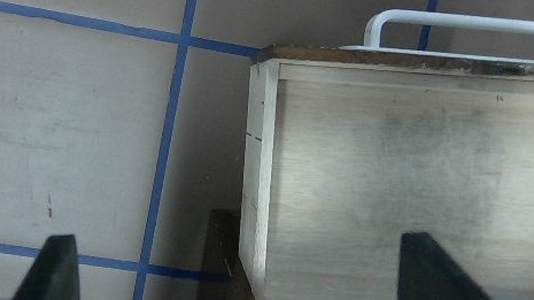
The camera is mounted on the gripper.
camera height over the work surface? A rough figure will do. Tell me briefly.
The camera is 52 cm above the work surface.
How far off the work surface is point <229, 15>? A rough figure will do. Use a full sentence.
Measured up from the work surface, point <229, 15> is at 0 cm.
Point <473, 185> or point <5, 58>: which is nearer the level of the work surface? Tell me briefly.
The one that's lower is point <5, 58>.
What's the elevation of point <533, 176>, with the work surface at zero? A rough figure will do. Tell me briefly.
Point <533, 176> is 12 cm above the work surface.
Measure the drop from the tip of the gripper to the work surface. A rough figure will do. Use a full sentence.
The tool tip's height over the work surface is 37 cm.
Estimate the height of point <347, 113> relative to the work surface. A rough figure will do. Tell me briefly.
Point <347, 113> is 11 cm above the work surface.
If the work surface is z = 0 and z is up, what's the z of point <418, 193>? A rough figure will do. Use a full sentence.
Relative to the work surface, the height of point <418, 193> is 12 cm.
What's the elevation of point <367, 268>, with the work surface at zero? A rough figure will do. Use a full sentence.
Relative to the work surface, the height of point <367, 268> is 13 cm.
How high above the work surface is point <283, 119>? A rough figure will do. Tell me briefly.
Point <283, 119> is 12 cm above the work surface.
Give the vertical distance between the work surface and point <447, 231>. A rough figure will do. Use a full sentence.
Measured up from the work surface, point <447, 231> is at 12 cm.
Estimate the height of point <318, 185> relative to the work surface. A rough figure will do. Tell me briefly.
Point <318, 185> is 12 cm above the work surface.
